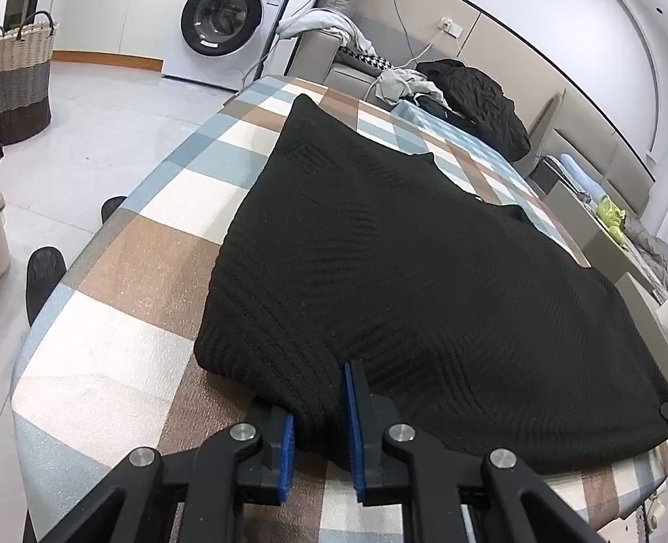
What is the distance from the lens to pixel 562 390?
0.208 meters

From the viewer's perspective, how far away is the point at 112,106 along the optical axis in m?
1.267

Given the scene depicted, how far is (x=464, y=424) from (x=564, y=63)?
339.9 centimetres

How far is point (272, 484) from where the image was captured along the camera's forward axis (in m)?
0.066

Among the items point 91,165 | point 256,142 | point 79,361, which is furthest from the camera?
point 91,165

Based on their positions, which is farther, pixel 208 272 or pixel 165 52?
pixel 165 52

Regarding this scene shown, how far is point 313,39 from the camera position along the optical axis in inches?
59.58

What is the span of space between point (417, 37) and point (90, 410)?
2.892 meters

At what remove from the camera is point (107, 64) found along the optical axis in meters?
1.642

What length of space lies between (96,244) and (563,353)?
0.365 meters

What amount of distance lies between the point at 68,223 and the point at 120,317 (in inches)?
35.49

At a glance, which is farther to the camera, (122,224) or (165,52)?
(165,52)

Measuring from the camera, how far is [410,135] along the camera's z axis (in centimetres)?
56.4

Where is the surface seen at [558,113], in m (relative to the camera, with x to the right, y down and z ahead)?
(2.019, -1.425, 2.211)

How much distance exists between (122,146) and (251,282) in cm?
134.4

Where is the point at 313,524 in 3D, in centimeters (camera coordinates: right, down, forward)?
(-0.7, 9.8, 10.1)

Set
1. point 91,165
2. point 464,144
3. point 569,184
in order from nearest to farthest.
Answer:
point 91,165
point 464,144
point 569,184

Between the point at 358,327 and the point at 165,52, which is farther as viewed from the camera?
the point at 165,52

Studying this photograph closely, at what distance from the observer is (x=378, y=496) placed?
2.65 inches

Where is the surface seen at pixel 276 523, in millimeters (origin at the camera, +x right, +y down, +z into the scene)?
(-21, 94, 96)

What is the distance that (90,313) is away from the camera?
0.407ft

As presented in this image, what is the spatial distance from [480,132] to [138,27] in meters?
2.379

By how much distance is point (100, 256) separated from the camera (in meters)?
0.148
